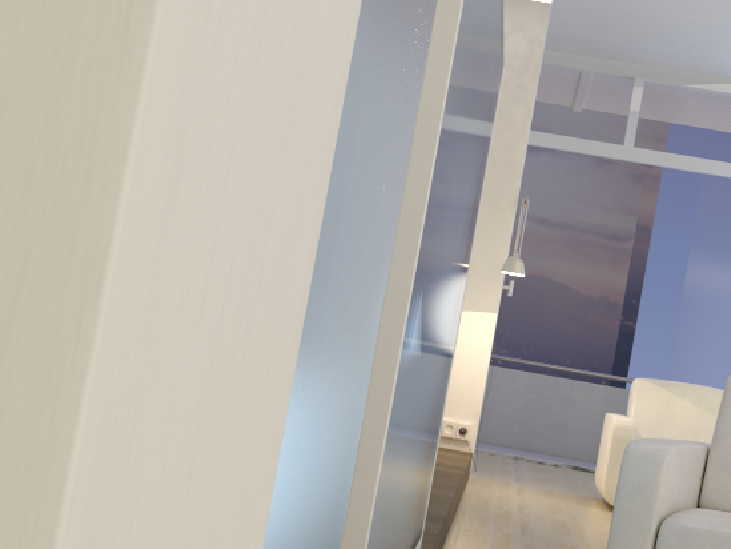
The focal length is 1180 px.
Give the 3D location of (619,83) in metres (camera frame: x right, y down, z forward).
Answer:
(2.31, -1.74, 10.67)

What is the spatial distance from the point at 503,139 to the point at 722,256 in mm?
3261

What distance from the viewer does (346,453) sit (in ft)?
5.55

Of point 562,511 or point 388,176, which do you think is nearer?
point 388,176

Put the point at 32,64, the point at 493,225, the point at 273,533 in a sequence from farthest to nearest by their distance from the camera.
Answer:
1. the point at 493,225
2. the point at 273,533
3. the point at 32,64

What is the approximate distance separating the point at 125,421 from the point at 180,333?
58 mm

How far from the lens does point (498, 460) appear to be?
9692 millimetres

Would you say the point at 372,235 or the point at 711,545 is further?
the point at 711,545

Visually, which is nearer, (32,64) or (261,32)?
(32,64)

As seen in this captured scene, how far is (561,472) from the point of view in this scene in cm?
954

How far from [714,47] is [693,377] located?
9.18ft

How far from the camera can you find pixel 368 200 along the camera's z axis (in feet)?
5.65

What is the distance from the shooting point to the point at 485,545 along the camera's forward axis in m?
4.74

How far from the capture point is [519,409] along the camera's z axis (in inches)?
444

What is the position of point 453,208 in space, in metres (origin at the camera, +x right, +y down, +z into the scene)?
(0.17, -0.13, 2.30)

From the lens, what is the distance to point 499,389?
446 inches

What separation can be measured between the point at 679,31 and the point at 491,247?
2.75 meters

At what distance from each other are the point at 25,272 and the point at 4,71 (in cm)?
6

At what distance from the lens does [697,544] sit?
325 cm

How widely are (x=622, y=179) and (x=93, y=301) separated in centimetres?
1713

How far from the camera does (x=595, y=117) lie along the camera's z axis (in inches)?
679

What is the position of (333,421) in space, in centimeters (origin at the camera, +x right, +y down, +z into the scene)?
(-5, 21, 170)

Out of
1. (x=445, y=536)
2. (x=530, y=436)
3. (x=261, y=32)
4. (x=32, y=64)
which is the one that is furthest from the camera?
(x=530, y=436)
